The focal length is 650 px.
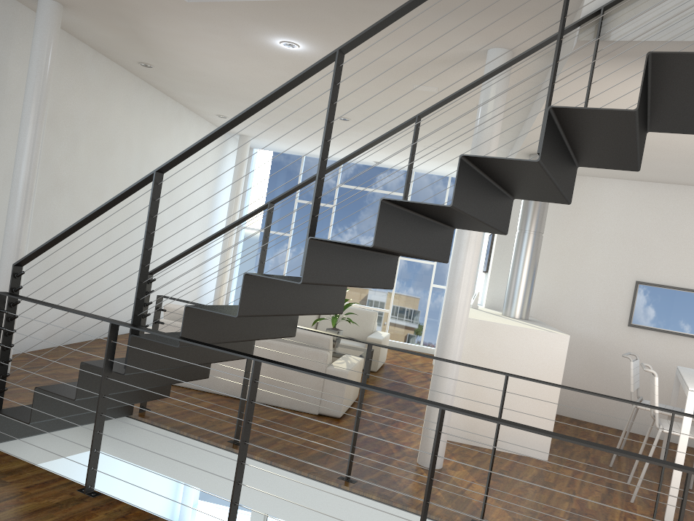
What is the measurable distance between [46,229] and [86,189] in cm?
57

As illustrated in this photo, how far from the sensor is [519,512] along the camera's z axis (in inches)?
125

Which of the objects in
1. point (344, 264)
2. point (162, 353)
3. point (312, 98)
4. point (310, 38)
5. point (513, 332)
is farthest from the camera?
point (312, 98)

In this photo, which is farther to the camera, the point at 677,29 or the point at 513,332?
the point at 513,332

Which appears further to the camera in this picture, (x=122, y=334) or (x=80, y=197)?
(x=122, y=334)

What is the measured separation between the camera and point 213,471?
11.4 ft

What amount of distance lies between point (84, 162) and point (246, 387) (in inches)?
109

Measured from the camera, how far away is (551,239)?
605cm

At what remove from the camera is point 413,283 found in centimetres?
883

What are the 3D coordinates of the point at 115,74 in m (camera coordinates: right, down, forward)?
(-1.96, -1.57, 5.50)

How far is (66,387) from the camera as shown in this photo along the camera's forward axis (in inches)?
113

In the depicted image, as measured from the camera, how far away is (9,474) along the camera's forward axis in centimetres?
264

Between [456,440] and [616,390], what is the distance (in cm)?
216

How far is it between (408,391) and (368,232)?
138 inches

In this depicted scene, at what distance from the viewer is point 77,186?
520 centimetres

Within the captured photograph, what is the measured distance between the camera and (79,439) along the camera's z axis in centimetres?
371

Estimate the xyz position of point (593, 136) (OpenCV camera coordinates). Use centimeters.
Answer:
(84, -42, 223)

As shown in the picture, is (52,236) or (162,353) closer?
(162,353)

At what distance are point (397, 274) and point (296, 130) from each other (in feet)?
8.57

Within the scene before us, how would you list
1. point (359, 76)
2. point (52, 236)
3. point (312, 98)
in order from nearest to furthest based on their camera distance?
1. point (359, 76)
2. point (52, 236)
3. point (312, 98)

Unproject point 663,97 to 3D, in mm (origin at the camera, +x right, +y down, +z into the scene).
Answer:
(1076, -554, 2221)

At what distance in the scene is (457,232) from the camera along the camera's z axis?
146 inches

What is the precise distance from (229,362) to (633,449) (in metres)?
3.19
